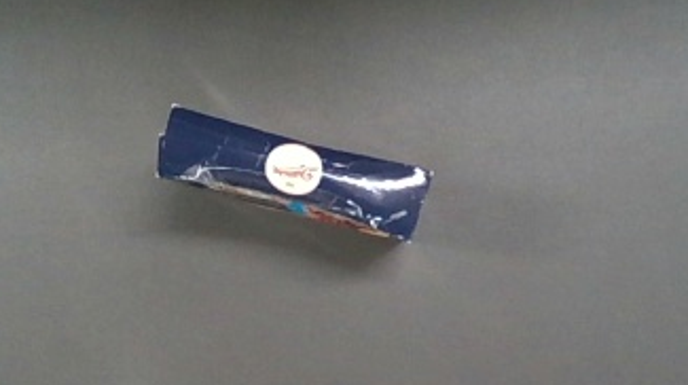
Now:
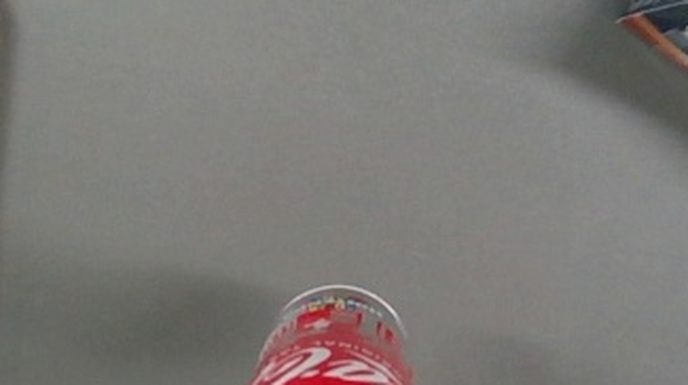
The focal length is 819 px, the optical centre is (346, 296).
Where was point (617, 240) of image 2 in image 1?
[255, 332]
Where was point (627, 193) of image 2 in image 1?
[249, 298]
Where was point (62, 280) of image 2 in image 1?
out of view
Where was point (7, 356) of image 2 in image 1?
out of view
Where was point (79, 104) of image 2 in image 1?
out of view
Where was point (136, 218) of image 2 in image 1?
out of view
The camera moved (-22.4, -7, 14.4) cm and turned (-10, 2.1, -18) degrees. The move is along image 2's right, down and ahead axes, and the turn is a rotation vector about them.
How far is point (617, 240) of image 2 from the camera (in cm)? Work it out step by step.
Same point in image 1: (255, 332)
Lens distortion: small
Without the rotation = (255, 332) rotated by (10, -2.1, 18) degrees = (240, 155)
Disparity in x = 240 - 617 = -377 px
Pixels from centre = 240 - 346 = -106 px
Depth = (focal length * move right - pixels from centre * move ahead) / disparity = (819 * (-22.4) - (-106) * 14.4) / (-377) = (-18345.6 - (-1526.4)) / (-377) = -16819.2 / (-377) = 44.6 cm
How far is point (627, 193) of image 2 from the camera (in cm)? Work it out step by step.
Same point in image 1: (249, 298)
Lens distortion: small
Without the rotation = (249, 298) rotated by (10, -2.1, 18) degrees = (244, 120)
Disparity in x = 244 - 627 = -383 px
Pixels from centre = 244 - 346 = -102 px
Depth = (focal length * move right - pixels from centre * move ahead) / disparity = (819 * (-22.4) - (-102) * 14.4) / (-383) = (-18345.6 - (-1468.8)) / (-383) = -16876.8 / (-383) = 44.1 cm
